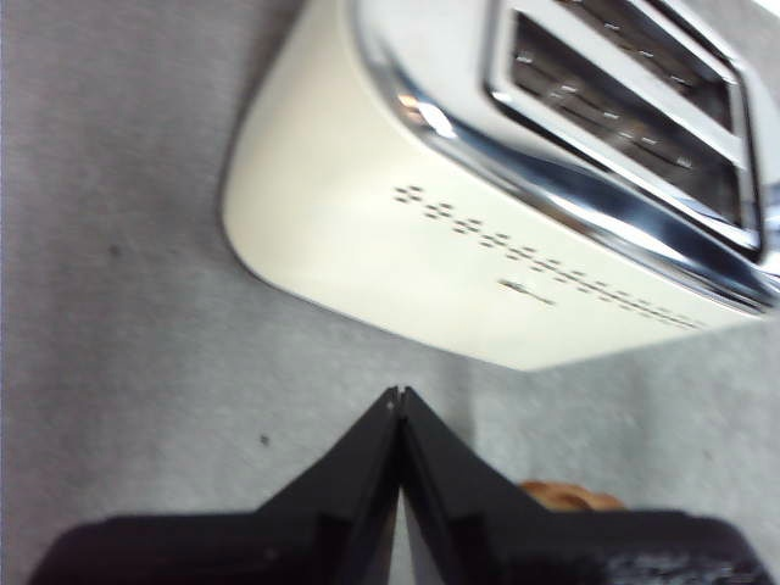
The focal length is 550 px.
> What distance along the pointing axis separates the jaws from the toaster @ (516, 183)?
0.07 metres.
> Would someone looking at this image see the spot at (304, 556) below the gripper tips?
Yes.
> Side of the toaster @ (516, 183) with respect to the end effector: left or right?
Right.
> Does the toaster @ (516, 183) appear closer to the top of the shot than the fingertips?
Yes.
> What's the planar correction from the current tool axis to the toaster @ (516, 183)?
Right: 0.04 metres, up: 0.04 metres.
